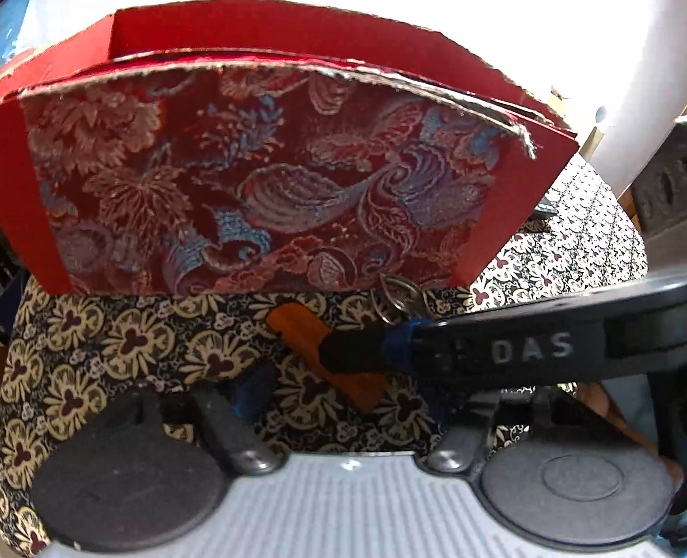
Give me the depth of the surface at (229, 296). Reply in plain English.

About 0.176 metres.

Estimate depth: the surface at (258, 519). Reply in plain English.

I'd say 0.043 metres.

Say the depth of the surface at (220, 122). Reply in plain English.

About 0.092 metres from the camera.

